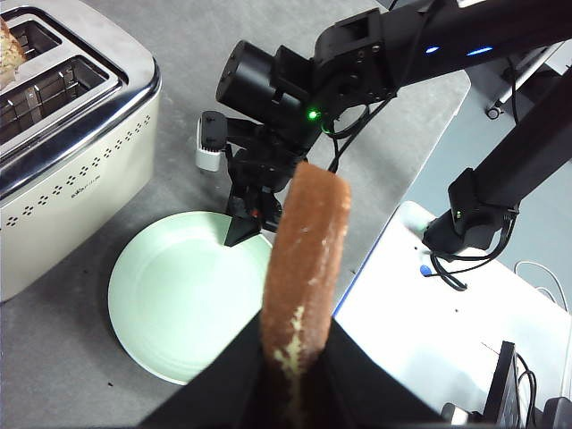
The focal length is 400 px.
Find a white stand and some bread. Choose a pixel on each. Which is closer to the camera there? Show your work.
White stand: at (420, 295), depth ≈ 58.3 cm
Bread: at (306, 232), depth ≈ 8.4 cm
Depths: 8.4 < 58.3
Answer: bread
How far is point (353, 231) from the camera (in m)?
0.60
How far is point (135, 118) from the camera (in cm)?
36.8
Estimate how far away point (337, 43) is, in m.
0.34
